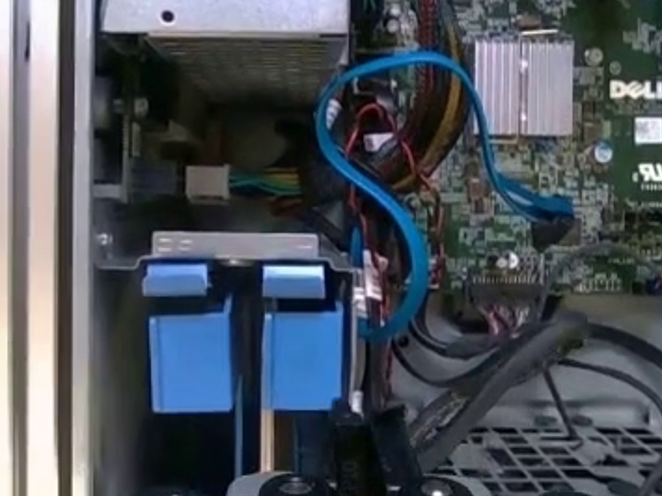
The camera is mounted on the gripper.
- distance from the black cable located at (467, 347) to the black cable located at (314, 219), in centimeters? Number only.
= 9.9
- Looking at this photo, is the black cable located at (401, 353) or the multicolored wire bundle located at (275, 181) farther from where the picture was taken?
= black cable
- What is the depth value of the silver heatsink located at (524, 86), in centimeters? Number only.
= 32.4
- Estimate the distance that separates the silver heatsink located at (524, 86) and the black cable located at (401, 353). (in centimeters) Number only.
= 13.1
